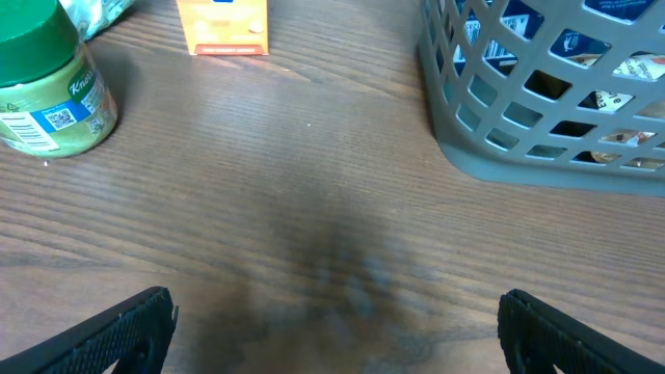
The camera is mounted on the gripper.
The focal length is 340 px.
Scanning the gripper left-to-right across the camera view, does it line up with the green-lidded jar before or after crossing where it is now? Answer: before
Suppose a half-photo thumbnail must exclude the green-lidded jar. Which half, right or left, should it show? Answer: right
